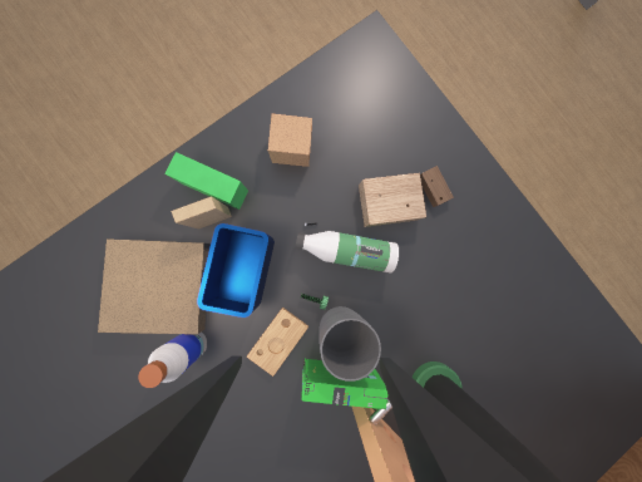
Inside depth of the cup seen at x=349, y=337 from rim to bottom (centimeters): 10.4 cm
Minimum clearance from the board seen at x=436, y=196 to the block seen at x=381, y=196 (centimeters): 1.3 cm
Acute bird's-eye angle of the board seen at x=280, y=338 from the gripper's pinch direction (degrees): 54°
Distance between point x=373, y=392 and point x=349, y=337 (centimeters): 10.2 cm
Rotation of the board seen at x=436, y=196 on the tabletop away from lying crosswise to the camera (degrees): 63°
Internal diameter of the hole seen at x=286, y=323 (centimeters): 1.7 cm
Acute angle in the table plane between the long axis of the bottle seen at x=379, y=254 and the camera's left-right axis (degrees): 10°
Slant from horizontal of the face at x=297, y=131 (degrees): 0°
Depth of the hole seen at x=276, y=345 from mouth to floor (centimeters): 0.7 cm
